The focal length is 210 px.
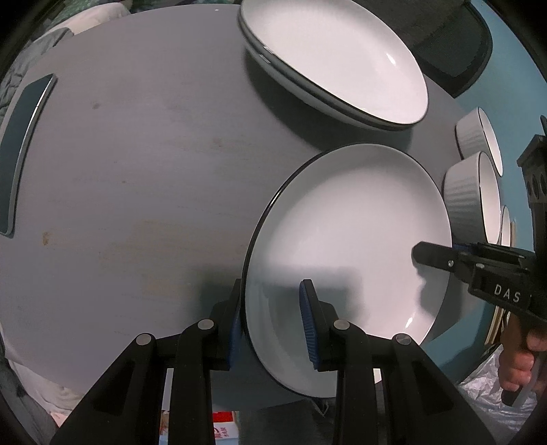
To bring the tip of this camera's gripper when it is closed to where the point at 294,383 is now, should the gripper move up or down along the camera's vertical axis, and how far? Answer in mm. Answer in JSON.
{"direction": "down", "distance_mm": 52}

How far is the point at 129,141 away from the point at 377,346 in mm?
169

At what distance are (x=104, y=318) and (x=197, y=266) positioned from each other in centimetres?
8.2

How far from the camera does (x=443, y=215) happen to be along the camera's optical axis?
0.386 feet

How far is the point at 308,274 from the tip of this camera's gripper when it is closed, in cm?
2.8

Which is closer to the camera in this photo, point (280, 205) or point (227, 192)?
point (280, 205)

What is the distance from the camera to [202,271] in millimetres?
119

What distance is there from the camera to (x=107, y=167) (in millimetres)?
99

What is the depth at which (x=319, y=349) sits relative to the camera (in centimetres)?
6.3

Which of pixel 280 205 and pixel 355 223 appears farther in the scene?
pixel 355 223

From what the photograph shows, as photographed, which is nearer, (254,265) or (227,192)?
(254,265)

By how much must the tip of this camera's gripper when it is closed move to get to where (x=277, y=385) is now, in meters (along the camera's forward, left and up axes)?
(0.005, -0.005, -0.089)

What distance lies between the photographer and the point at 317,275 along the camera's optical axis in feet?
0.385

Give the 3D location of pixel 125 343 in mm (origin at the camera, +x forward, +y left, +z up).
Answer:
(104, 101, -78)

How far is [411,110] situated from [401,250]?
113 millimetres

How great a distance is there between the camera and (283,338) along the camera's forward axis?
0.349ft

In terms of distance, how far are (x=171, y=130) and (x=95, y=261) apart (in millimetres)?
97

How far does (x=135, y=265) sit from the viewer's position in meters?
0.108

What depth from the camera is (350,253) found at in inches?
4.82

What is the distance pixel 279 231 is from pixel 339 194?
0.138 feet

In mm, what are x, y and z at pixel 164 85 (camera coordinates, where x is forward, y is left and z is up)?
(106, 74, 101)

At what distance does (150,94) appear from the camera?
104 millimetres

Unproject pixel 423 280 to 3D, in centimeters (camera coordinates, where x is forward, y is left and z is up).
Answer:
(13.3, -12.2, -3.9)

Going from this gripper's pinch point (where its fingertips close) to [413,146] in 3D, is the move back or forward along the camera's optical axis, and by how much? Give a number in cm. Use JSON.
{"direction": "forward", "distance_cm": 3.6}

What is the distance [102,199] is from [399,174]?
0.625ft
